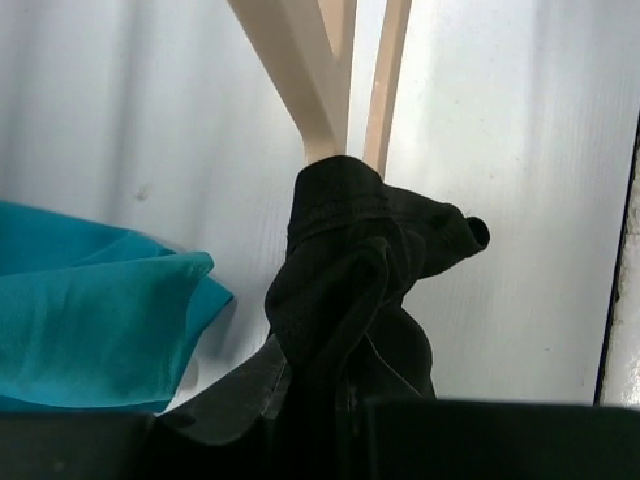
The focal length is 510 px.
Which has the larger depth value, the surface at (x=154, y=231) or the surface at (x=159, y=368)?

Looks like the surface at (x=154, y=231).

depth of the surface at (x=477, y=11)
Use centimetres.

Somewhere near 44.1 centimeters.

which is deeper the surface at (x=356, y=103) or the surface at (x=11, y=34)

The surface at (x=11, y=34) sits farther back.

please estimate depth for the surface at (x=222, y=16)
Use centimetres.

About 50.6 centimeters from the camera.

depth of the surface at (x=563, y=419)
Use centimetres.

The depth is 3.3 centimeters.

